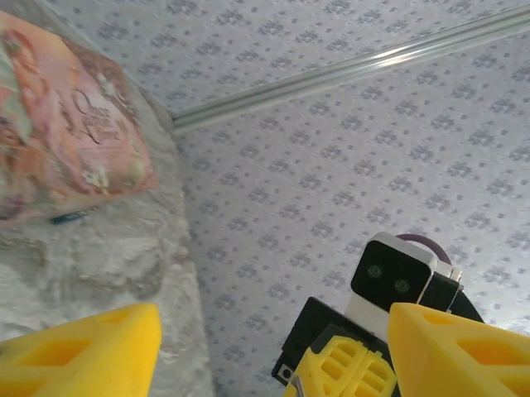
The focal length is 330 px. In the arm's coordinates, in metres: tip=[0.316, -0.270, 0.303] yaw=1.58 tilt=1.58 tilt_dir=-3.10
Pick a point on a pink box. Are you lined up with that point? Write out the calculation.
Pink box: at (58, 124)
Where the gripper would land if it went straight down: left of the picture
Gap right in the picture ≈ -0.073 m, after correcting for the viewing angle (in raw pixels, the point is right of the landing spot)
Gap up in the picture ≈ 0.236 m
Picture right, in the arm's axes = (cos(yaw), sin(yaw)) = (cos(1.58), sin(1.58)) = (-0.009, 1.000)
Picture up, in the arm's axes = (-sin(yaw), cos(yaw)) = (-1.000, -0.009)
Move = gap right × picture right + gap up × picture up = -0.073 × (-0.009, 1.000) + 0.236 × (-1.000, -0.009) = (-0.235, -0.075) m
Goal = tip + move = (0.316, -0.270) + (-0.235, -0.075) = (0.081, -0.345) m
Distance to move = √((-0.235)² + (-0.075)²) = 0.247 m
Lined up (within 0.02 m)? 0.247 ≥ 0.02, so no
